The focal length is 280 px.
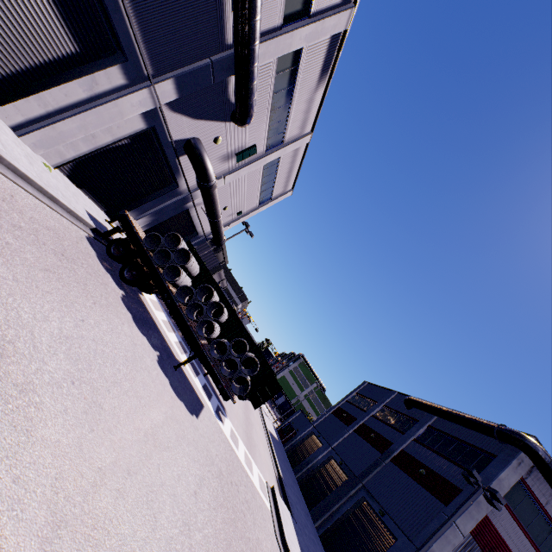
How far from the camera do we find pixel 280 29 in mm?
11711

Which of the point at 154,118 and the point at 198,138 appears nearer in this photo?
the point at 154,118

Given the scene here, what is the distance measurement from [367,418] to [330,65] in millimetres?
33301

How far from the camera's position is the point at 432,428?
23.9 meters

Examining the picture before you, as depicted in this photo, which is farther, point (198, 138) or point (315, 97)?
point (315, 97)

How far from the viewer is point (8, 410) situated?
3.60 metres

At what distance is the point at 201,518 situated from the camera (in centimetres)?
662

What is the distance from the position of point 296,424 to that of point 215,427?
34562mm

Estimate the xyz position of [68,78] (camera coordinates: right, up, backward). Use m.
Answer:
(-6.66, 6.33, -8.87)

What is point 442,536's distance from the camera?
608 inches

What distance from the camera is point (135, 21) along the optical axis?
8.59 metres

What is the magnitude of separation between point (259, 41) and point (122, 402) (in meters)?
12.8

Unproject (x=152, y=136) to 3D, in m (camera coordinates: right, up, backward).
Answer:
(-5.88, 6.61, -13.10)

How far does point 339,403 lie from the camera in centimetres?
3959

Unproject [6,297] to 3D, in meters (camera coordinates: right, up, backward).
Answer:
(-4.67, -0.38, -4.78)

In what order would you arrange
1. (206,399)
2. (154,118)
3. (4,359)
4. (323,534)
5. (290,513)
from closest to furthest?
(4,359), (154,118), (206,399), (290,513), (323,534)

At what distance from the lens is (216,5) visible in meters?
9.50

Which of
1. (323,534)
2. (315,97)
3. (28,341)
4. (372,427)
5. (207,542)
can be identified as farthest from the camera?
(372,427)

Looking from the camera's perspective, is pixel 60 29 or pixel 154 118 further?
pixel 154 118

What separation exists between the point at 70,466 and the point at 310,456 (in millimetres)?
33616

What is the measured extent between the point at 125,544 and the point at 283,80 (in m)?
17.9

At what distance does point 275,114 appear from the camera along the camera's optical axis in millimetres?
16594

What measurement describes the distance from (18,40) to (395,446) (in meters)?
32.5
